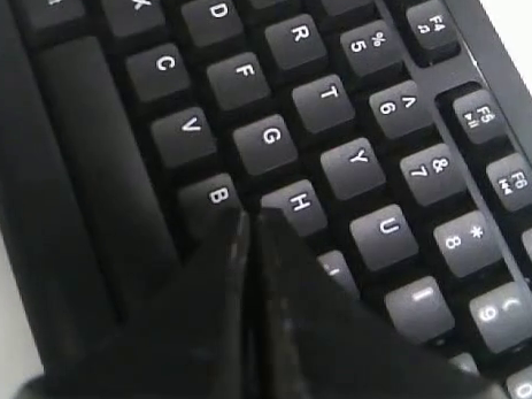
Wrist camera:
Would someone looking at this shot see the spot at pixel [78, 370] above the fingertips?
Nope.
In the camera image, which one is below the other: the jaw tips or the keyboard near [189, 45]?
In the camera image, the jaw tips are below the keyboard near [189, 45].
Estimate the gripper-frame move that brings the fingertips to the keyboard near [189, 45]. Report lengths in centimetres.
In the end effector's own frame, reaching the keyboard near [189, 45] takes a move of 1.6 cm left, 3.9 cm up and 5.1 cm forward.
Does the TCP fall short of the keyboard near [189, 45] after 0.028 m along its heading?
yep
